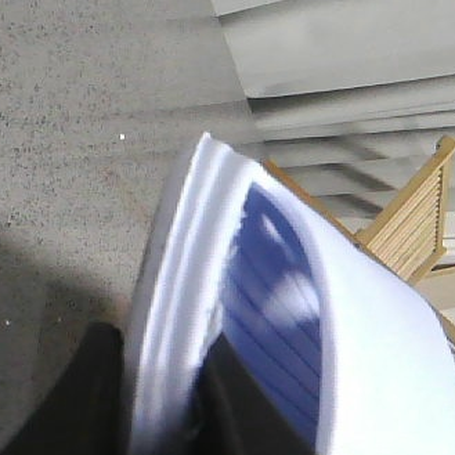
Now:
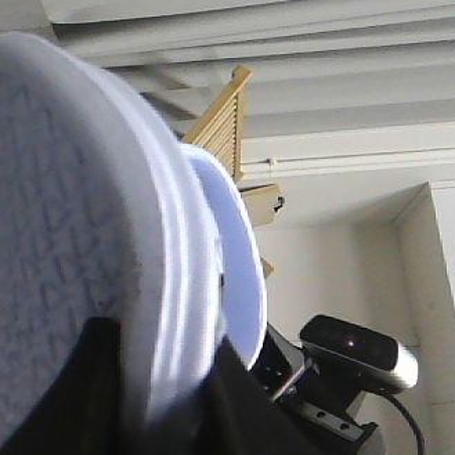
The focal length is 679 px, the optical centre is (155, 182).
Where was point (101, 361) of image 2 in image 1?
on the gripper
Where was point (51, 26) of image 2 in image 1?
[247, 101]
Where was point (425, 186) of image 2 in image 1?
out of view
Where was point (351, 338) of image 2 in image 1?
moved
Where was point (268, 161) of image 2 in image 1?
out of view
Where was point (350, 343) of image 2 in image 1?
moved
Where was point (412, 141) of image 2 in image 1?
out of view
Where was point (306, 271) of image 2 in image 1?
out of view
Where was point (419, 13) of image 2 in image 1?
out of view
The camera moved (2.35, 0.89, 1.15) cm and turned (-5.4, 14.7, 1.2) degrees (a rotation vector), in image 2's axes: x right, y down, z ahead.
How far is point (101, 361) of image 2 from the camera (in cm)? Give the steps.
Match in image 1: it moves with the camera, so can't triangulate
Estimated depth ≈ 9.7 cm
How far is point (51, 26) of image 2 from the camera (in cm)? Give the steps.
Match in image 1: (247, 101)
Lens distortion: small
With the camera's turn undone = (247, 101) rotated by (5.4, -14.7, -1.2) degrees = (69, 35)
Shift in x = 69 − 51 = 18 px
Pixels from centre = 69 − 155 = -86 px
Depth = (focal length × move right − pixels from centre × move ahead) ÷ shift = (679 × 2.35 − (-86) × 1.15) ÷ 18 = (1595.65 − (-98.9)) ÷ 18 = 1694.55 ÷ 18 = 94.1 cm
